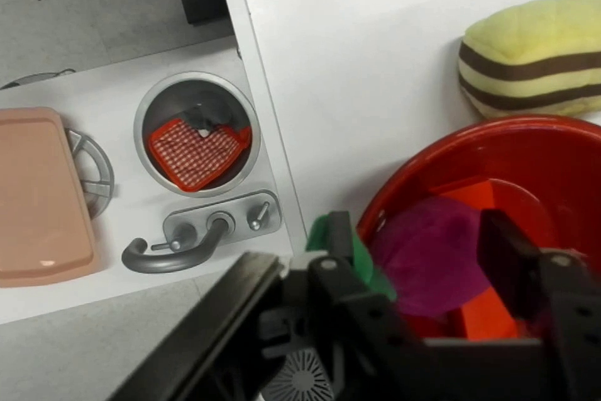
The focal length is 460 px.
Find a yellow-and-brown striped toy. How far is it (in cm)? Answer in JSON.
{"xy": [573, 52], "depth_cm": 18.3}
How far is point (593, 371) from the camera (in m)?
0.079
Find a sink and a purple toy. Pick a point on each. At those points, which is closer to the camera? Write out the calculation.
Sink: pixel (167, 106), depth ≈ 60.6 cm
Purple toy: pixel (427, 254), depth ≈ 18.9 cm
Compare the depths: 18.9 < 60.6
Answer: purple toy
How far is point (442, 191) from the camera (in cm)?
21.5
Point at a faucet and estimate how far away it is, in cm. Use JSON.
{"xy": [176, 257], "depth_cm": 47.4}
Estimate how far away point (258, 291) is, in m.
0.111
